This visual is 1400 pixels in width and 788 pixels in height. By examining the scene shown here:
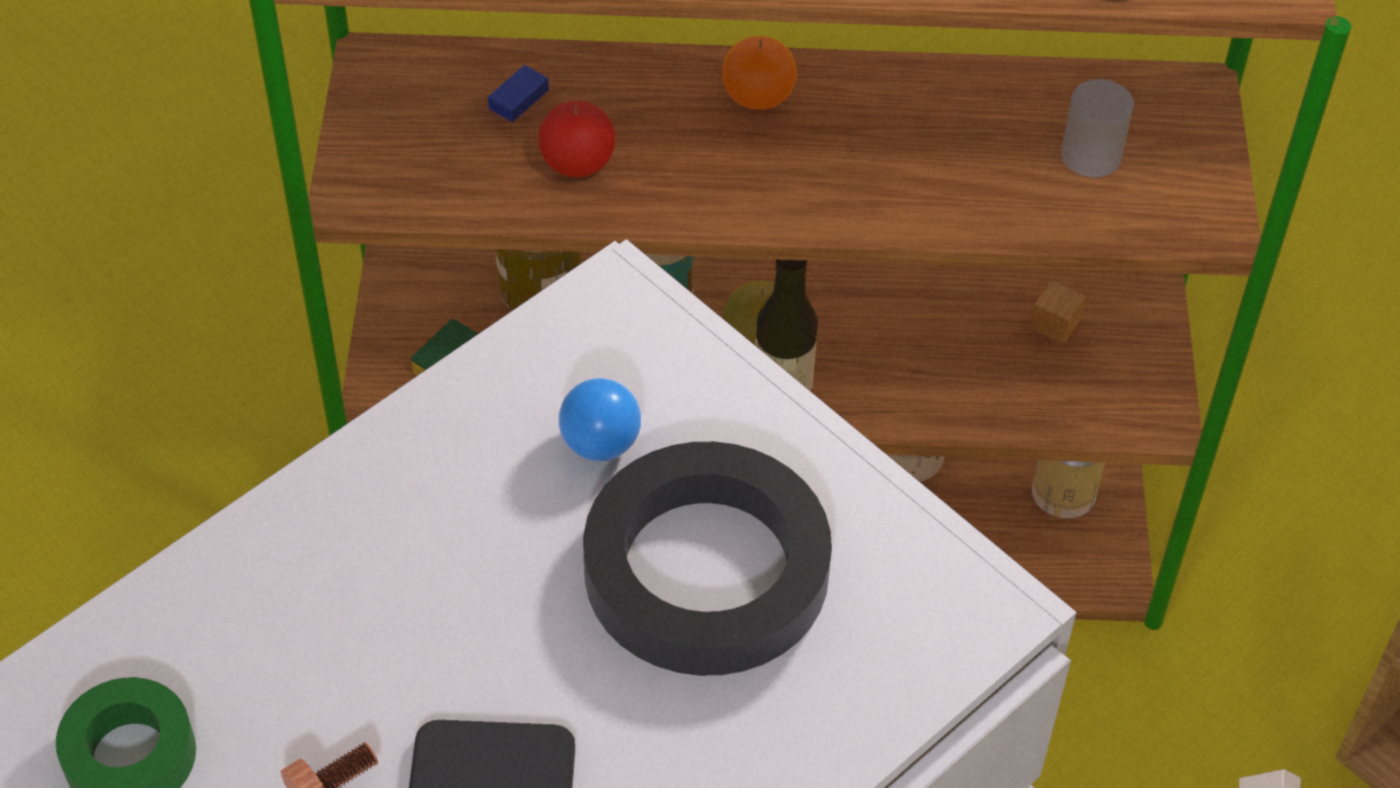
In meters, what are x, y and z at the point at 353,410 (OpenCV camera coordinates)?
(-0.354, 0.017, 2.435)

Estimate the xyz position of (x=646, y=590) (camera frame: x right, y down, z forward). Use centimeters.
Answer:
(-2.4, 8.9, 107.8)

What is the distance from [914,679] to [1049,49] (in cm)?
225.3

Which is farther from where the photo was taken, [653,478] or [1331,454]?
[1331,454]

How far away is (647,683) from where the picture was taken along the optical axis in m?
1.08

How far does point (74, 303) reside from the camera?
292.5cm

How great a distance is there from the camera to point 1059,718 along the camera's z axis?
101.97 inches

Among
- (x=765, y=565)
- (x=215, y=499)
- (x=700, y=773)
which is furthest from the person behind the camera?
(x=215, y=499)

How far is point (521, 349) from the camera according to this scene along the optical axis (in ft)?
3.91

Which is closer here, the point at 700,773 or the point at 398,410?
the point at 700,773

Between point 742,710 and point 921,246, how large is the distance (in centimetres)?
116.6

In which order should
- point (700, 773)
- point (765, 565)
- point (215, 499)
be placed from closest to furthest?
point (700, 773)
point (765, 565)
point (215, 499)

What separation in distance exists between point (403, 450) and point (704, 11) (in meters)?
0.88

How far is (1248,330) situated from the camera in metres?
2.24

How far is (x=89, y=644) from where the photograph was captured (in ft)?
3.56

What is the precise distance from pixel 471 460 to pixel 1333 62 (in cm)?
107.2

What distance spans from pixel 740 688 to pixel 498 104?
1.28 metres

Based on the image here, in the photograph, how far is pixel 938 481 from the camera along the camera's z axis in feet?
9.05

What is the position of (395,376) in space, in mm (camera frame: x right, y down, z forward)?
(-315, -18, 2463)

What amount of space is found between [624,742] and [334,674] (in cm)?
13.6

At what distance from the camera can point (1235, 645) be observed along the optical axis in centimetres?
265.0

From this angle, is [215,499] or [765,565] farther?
[215,499]

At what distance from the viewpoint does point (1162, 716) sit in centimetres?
259.3
